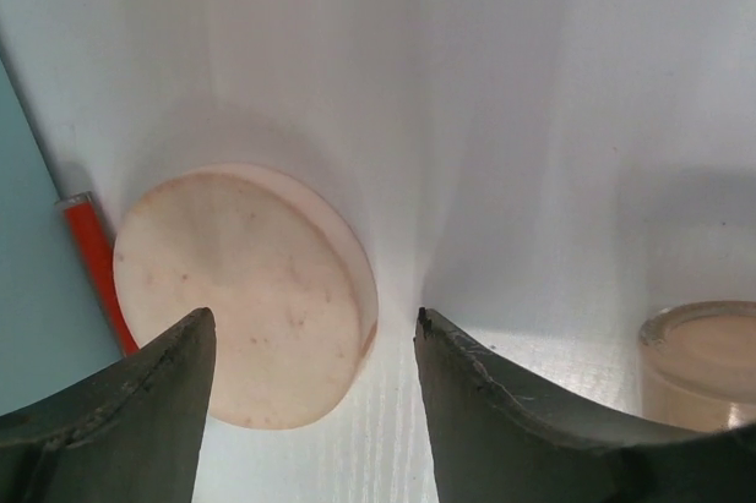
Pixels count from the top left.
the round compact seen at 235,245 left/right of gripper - Left.
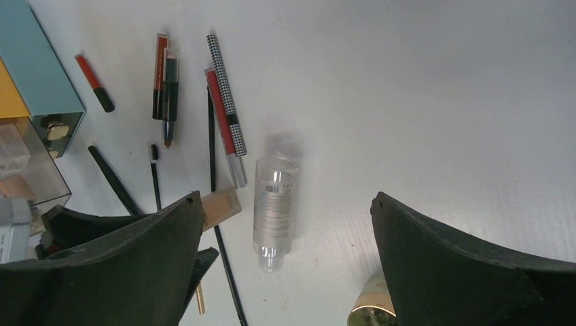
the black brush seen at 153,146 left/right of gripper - Left.
